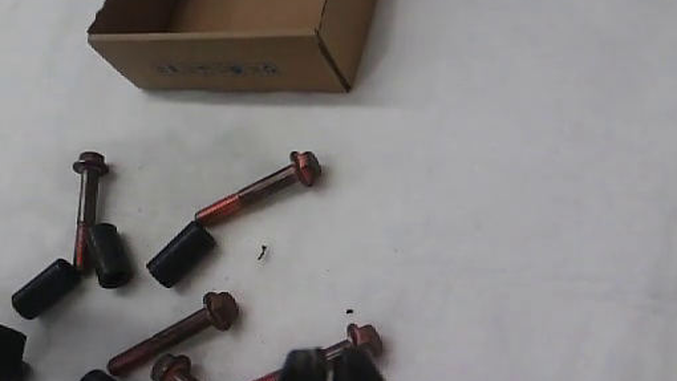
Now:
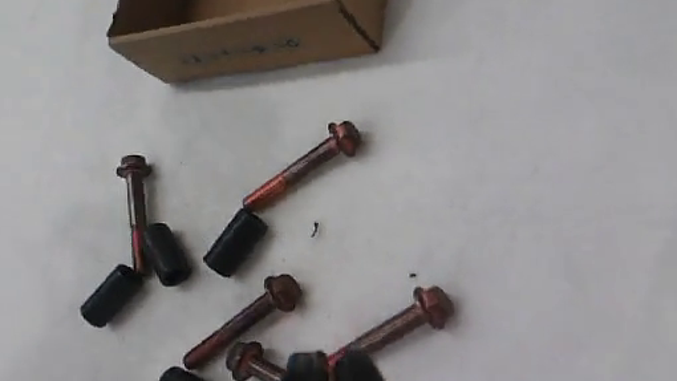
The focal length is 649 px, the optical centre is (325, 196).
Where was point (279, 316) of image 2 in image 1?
[213, 333]
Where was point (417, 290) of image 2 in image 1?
[351, 326]
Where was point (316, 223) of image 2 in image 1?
[264, 247]
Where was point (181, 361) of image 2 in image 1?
[105, 365]
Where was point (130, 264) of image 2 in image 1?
[71, 260]
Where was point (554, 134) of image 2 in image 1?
[502, 196]
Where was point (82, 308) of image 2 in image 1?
[14, 297]
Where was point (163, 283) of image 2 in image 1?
[101, 284]
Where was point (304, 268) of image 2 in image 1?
[245, 289]
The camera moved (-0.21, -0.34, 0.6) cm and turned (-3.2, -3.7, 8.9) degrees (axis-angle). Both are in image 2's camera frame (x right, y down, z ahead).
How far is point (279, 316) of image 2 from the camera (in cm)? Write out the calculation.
Same point in image 1: (213, 333)
Lens distortion: small
With the camera's turn undone = (213, 333) rotated by (3.2, 3.7, -8.9) degrees = (276, 307)
Disparity in y = 307 - 316 = -9 px, too small to triangulate
Depth ≈ 32.0 cm
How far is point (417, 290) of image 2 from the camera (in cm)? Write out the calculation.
Same point in image 1: (351, 326)
Lens distortion: small
With the camera's turn undone = (351, 326) rotated by (3.2, 3.7, -8.9) degrees = (410, 281)
Disparity in y = 281 - 290 = -9 px, too small to triangulate
Depth ≈ 28.5 cm
